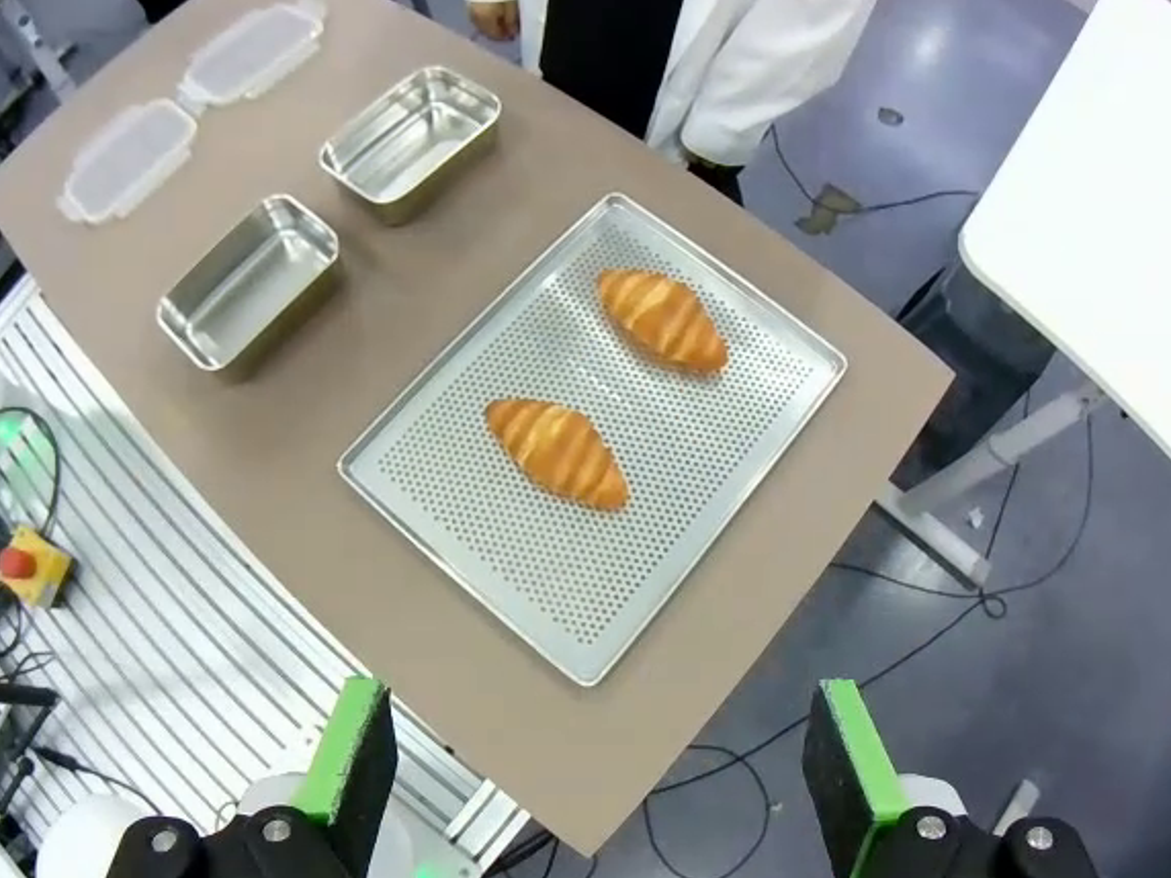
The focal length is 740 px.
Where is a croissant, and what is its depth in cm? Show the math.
Location: (553, 441)
Edges: (518, 399), (607, 508)
Apparent size = sqrt((607 - 518)**2 + (508 - 399)**2) = 141 px
True size ~ 12.5 cm
Distance = focal length * true size / apparent size = 740 * 12.5 / 141 = 65.6 cm
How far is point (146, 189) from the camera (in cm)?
74.2
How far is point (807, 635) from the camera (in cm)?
154.2
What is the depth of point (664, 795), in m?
1.44
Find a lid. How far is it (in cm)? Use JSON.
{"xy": [132, 158], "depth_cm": 75.6}
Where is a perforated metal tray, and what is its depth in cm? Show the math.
Location: (576, 578)
Edges: (475, 319), (719, 528)
Apparent size = sqrt((719 - 475)**2 + (528 - 319)**2) = 321 px
True size ~ 30.7 cm
Distance = focal length * true size / apparent size = 740 * 30.7 / 321 = 70.8 cm
